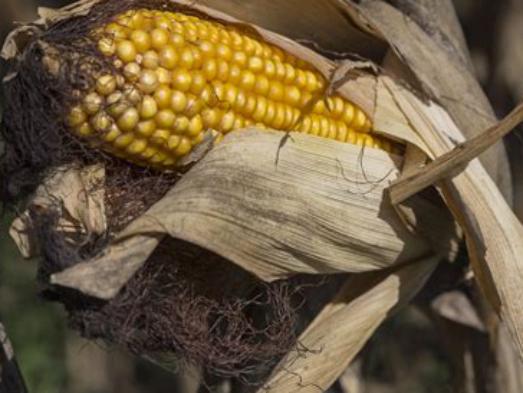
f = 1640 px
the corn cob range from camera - 62cm
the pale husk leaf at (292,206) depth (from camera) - 64cm
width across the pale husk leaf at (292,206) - 6cm
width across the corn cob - 5cm
